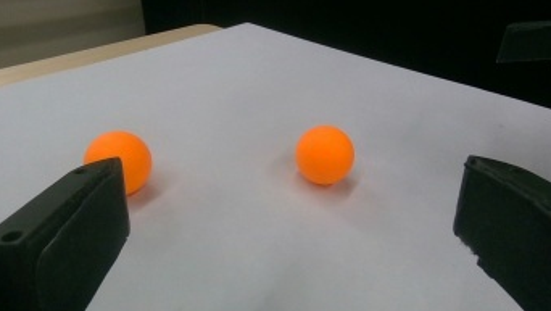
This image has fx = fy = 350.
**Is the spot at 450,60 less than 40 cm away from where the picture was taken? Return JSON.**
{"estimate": false}

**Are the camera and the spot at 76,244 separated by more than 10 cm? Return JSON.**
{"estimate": false}

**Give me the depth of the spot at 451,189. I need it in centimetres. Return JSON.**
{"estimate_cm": 26.3}

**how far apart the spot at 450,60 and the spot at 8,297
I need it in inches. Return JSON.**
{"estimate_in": 32.2}

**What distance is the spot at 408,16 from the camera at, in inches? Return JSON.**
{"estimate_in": 29.7}

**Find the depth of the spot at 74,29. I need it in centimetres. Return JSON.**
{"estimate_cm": 137.5}

